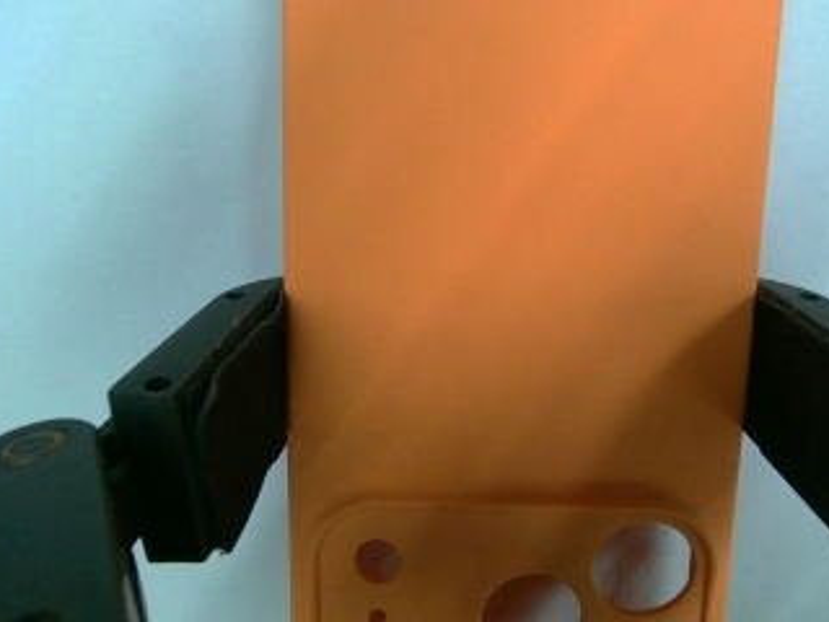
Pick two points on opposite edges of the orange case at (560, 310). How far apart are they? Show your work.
Actual span ≈ 6.8 cm
Endpoints: (294, 310), (749, 310)
Span in pixels = 749 - 294 = 455 px
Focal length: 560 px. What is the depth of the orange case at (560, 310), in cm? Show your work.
Distance = focal length * actual span / span in pixels = 560 * 6.8 / 455 = 8.4 cm
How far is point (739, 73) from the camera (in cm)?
7.9
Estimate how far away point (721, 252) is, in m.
0.08
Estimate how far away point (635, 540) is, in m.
0.11
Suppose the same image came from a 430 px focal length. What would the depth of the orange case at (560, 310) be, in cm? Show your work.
Distance = focal length * actual span / span in pixels = 430 * 6.8 / 455 = 6.4 cm
